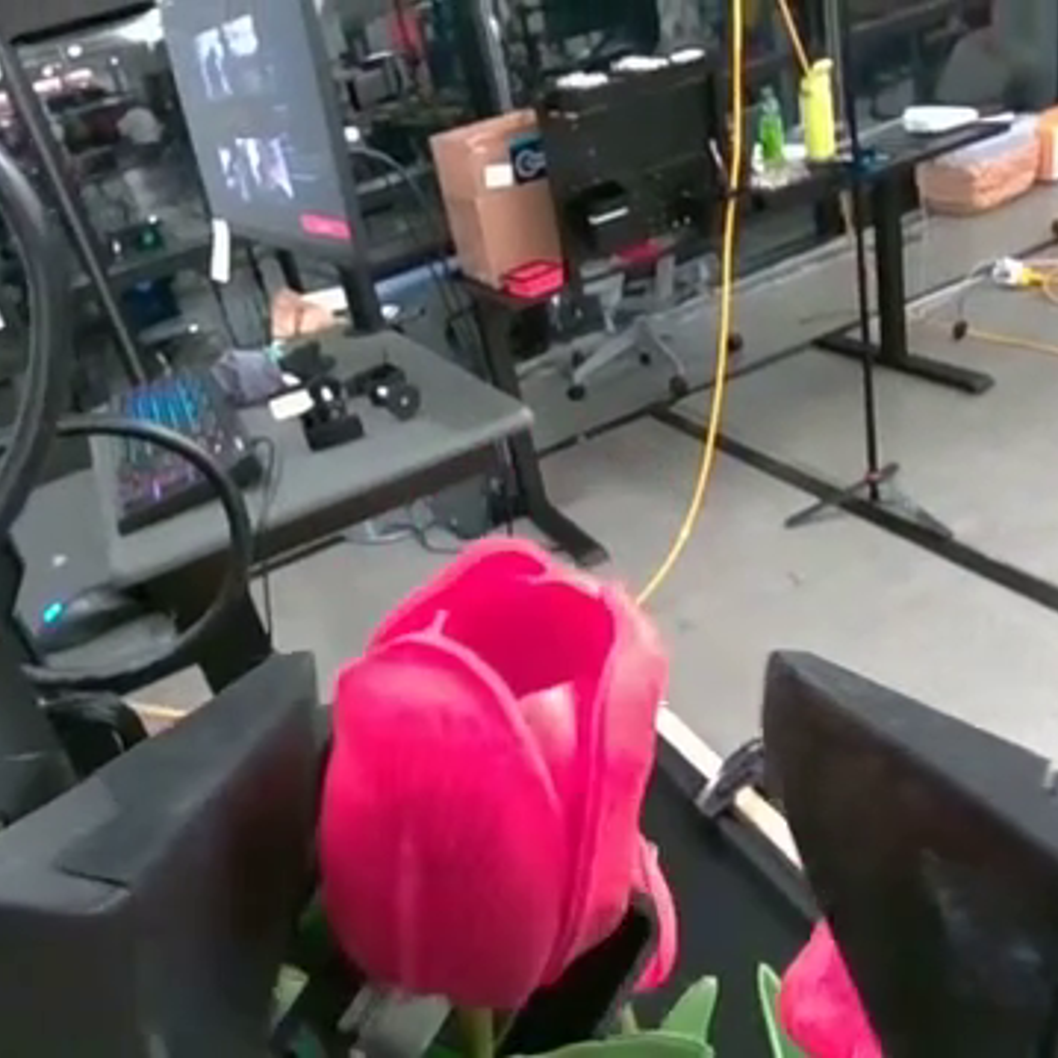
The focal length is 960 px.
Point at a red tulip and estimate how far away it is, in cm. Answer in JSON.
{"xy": [487, 779], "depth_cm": 8.2}
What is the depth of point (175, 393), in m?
1.282
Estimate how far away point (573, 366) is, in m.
3.470
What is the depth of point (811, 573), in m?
2.346
